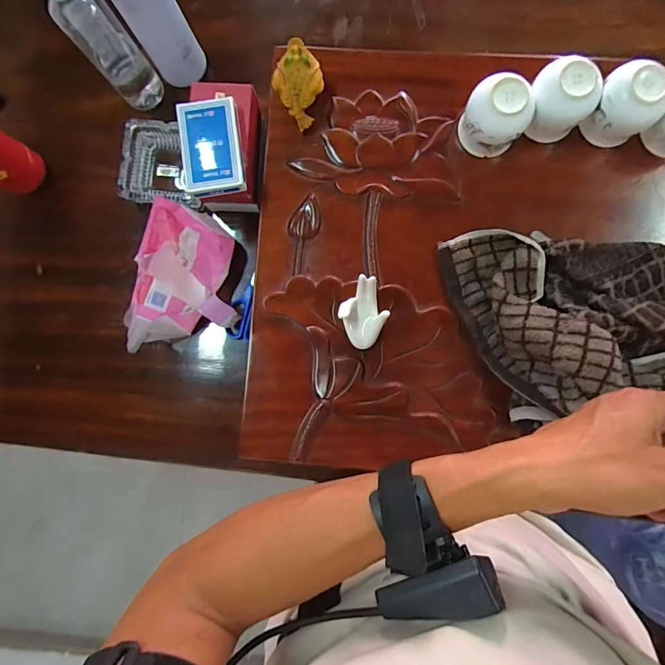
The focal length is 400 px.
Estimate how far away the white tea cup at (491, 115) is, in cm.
43.4
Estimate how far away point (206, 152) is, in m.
0.435
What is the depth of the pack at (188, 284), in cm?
50.3
